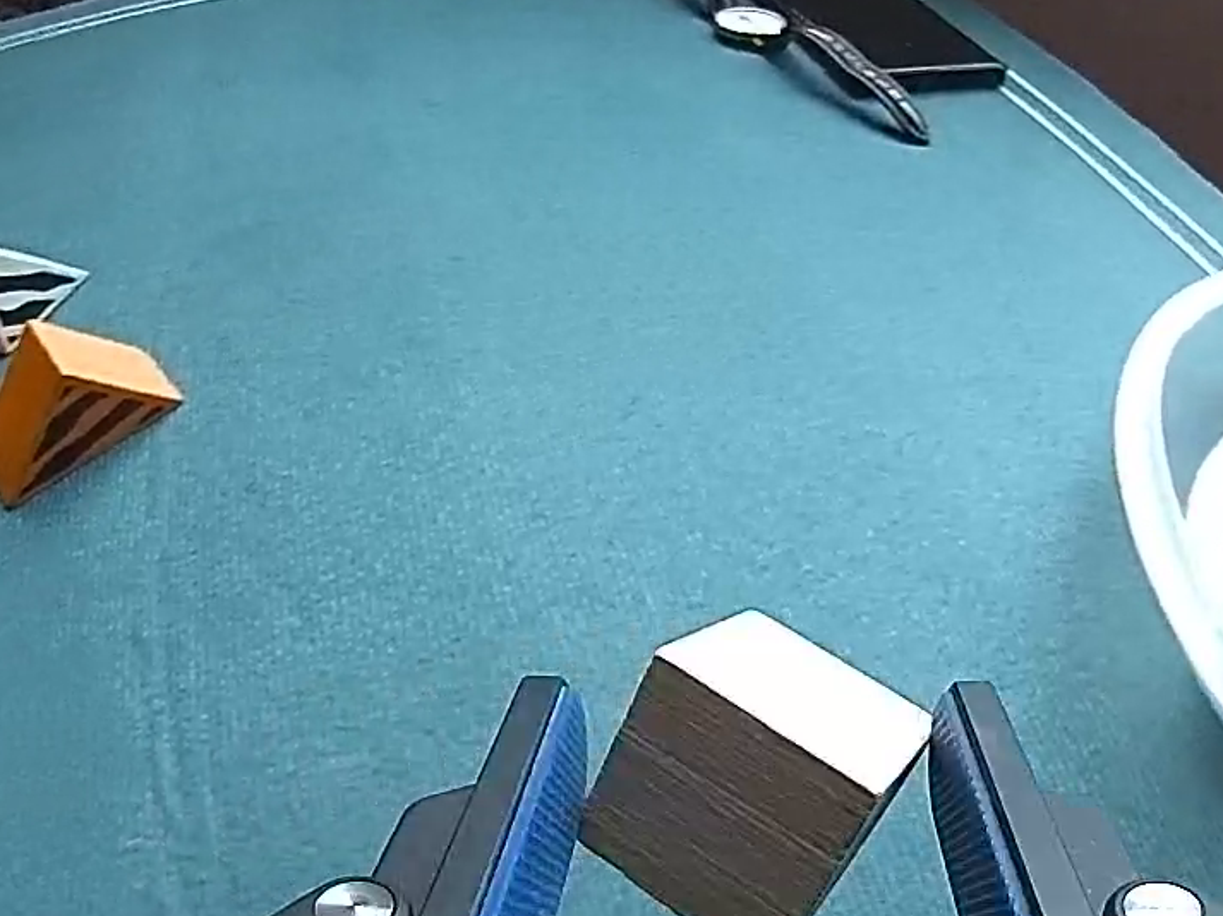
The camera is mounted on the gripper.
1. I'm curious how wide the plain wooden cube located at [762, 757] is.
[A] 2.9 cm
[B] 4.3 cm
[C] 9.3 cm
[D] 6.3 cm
A
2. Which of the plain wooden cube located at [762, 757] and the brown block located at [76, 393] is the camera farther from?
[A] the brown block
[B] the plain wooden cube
A
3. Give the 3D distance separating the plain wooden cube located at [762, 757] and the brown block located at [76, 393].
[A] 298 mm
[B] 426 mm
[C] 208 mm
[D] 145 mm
C
